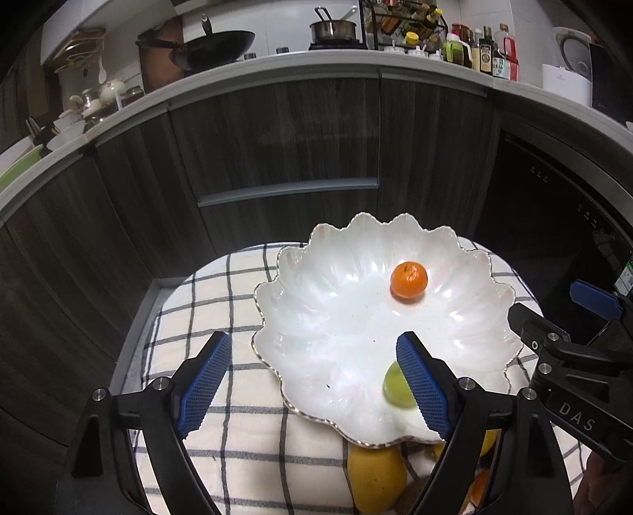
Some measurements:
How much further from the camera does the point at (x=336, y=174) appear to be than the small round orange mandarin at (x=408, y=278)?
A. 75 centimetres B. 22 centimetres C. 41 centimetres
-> C.
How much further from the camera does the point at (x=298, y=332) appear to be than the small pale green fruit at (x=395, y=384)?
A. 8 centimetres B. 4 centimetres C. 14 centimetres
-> A.
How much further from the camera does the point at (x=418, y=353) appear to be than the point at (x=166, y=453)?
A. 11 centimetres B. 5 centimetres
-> B.
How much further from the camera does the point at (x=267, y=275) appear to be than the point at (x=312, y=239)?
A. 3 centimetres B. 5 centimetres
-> B.
